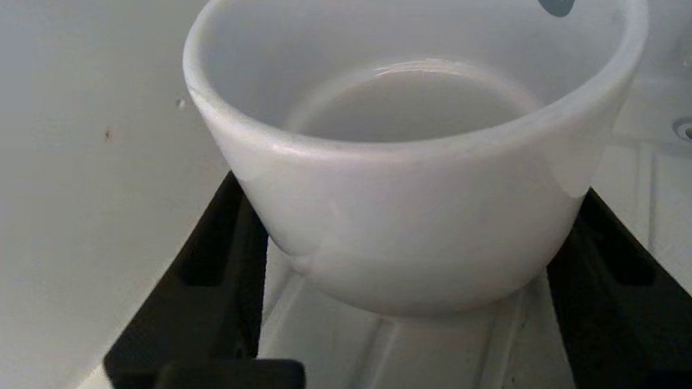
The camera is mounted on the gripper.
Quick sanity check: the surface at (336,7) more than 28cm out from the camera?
No.
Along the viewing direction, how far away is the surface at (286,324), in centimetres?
The z-distance from the camera to the surface at (286,324) is 13.2cm.
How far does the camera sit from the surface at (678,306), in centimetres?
The surface at (678,306) is at a depth of 6.9cm.
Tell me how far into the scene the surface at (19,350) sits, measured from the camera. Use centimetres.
The distance between the camera and the surface at (19,350) comes out to 13.9cm.
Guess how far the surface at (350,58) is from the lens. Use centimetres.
The distance between the lens and the surface at (350,58) is 12.3cm.
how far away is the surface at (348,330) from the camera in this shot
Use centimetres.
Seen from the camera, the surface at (348,330) lies at a depth of 12.6cm.
